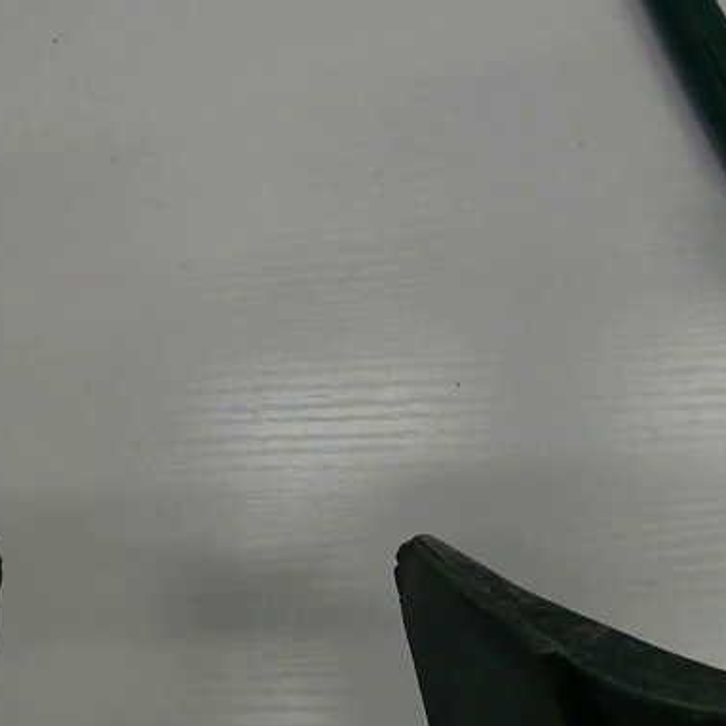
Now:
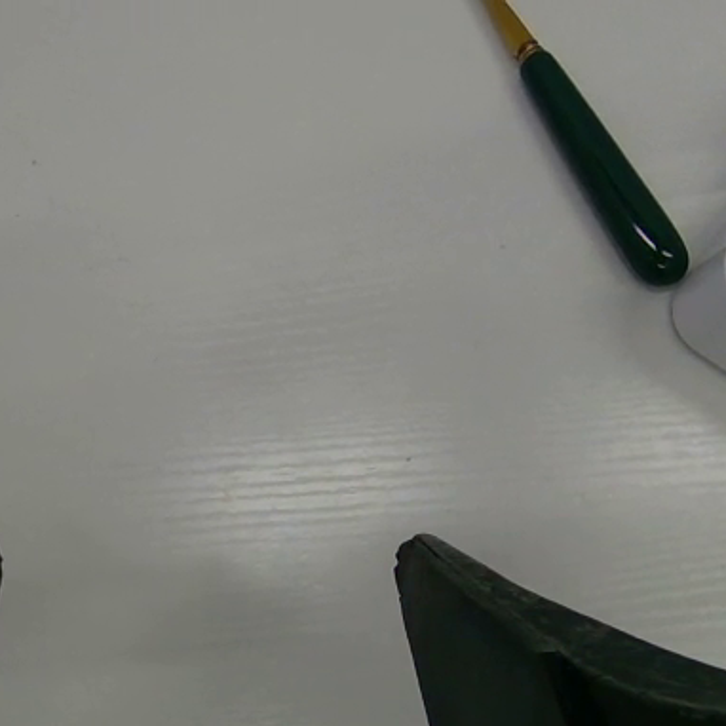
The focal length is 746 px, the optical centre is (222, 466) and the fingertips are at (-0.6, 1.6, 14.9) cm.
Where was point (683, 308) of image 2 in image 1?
out of view
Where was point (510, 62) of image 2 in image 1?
out of view
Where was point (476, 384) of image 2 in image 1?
[539, 304]
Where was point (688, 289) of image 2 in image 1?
out of view
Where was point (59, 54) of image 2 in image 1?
out of view
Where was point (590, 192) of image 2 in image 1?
[691, 82]
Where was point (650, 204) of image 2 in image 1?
out of view
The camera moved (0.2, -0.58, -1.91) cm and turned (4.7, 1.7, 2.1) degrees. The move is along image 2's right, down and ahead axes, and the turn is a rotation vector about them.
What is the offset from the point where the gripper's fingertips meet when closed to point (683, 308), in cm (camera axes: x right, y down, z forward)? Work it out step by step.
In image 1: out of view, so can't triangulate
Depth ≈ 21.5 cm
Right of the camera ≈ 13.5 cm
Down from the camera ≈ -4.6 cm
Offset = (right, down, depth) - fingertips = (13.5, -4.6, 21.5) - (-0.6, 1.6, 14.9) = (14.1, -6.2, 6.6) cm
If I closed now, would that point be between the fingertips? no
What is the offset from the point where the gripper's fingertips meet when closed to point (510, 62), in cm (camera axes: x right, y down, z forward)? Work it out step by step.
In image 1: out of view, so can't triangulate
Depth ≈ 23.9 cm
Right of the camera ≈ 9.4 cm
Down from the camera ≈ -13.1 cm
Offset = (right, down, depth) - fingertips = (9.4, -13.1, 23.9) - (-0.6, 1.6, 14.9) = (10.0, -14.7, 9.0) cm
If I closed now, would that point be between the fingertips? no
